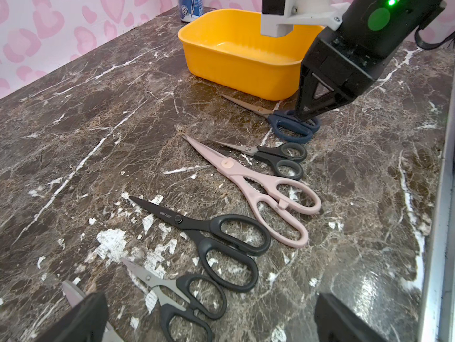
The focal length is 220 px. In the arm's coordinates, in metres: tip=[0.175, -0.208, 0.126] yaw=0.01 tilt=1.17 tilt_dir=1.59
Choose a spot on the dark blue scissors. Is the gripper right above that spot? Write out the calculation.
Dark blue scissors: pixel (281, 118)
Going straight down, the gripper lands at: (216, 339)
Offset right in the image ~ 0.105 m
Offset up in the image ~ 0.255 m
Image right, in the arm's axes = (cos(yaw), sin(yaw)) = (cos(0.01), sin(0.01)) = (1.000, 0.010)
Image up, in the arm's axes = (-sin(yaw), cos(yaw)) = (-0.010, 1.000)
Move = offset right * image right + offset up * image up = 0.105 * (1.000, 0.010) + 0.255 * (-0.010, 1.000) = (0.102, 0.256) m
Target = tip + move = (0.175, -0.208) + (0.102, 0.256) = (0.277, 0.048) m
Length of the move = sqrt(0.102**2 + 0.256**2) = 0.276 m
Lined up (within 0.02 m)? 0.276 >= 0.02, so no
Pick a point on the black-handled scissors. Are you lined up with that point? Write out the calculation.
Black-handled scissors: pixel (277, 157)
Going straight down, the gripper lands at: (216, 339)
Offset right in the image ~ 0.085 m
Offset up in the image ~ 0.184 m
Image right, in the arm's axes = (cos(yaw), sin(yaw)) = (cos(0.01), sin(0.01)) = (1.000, 0.010)
Image up, in the arm's axes = (-sin(yaw), cos(yaw)) = (-0.010, 1.000)
Move = offset right * image right + offset up * image up = 0.085 * (1.000, 0.010) + 0.184 * (-0.010, 1.000) = (0.083, 0.185) m
Target = tip + move = (0.175, -0.208) + (0.083, 0.185) = (0.258, -0.023) m
Length of the move = sqrt(0.083**2 + 0.185**2) = 0.203 m
Lined up (within 0.02 m)? 0.203 >= 0.02, so no
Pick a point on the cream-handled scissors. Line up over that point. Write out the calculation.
Cream-handled scissors: pixel (226, 165)
Going straight down, the gripper lands at: (216, 339)
Offset right in the image ~ 0.018 m
Offset up in the image ~ 0.174 m
Image right, in the arm's axes = (cos(yaw), sin(yaw)) = (cos(0.01), sin(0.01)) = (1.000, 0.010)
Image up, in the arm's axes = (-sin(yaw), cos(yaw)) = (-0.010, 1.000)
Move = offset right * image right + offset up * image up = 0.018 * (1.000, 0.010) + 0.174 * (-0.010, 1.000) = (0.016, 0.174) m
Target = tip + move = (0.175, -0.208) + (0.016, 0.174) = (0.191, -0.034) m
Length of the move = sqrt(0.016**2 + 0.174**2) = 0.175 m
Lined up before the move (within 0.02 m)? 0.175 >= 0.02, so no
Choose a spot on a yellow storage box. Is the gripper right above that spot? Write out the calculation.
Yellow storage box: pixel (248, 61)
Going straight down, the gripper lands at: (216, 339)
Offset right in the image ~ 0.058 m
Offset up in the image ~ 0.319 m
Image right, in the arm's axes = (cos(yaw), sin(yaw)) = (cos(0.01), sin(0.01)) = (1.000, 0.010)
Image up, in the arm's axes = (-sin(yaw), cos(yaw)) = (-0.010, 1.000)
Move = offset right * image right + offset up * image up = 0.058 * (1.000, 0.010) + 0.319 * (-0.010, 1.000) = (0.055, 0.320) m
Target = tip + move = (0.175, -0.208) + (0.055, 0.320) = (0.230, 0.112) m
Length of the move = sqrt(0.055**2 + 0.320**2) = 0.325 m
Lined up (within 0.02 m)? 0.325 >= 0.02, so no
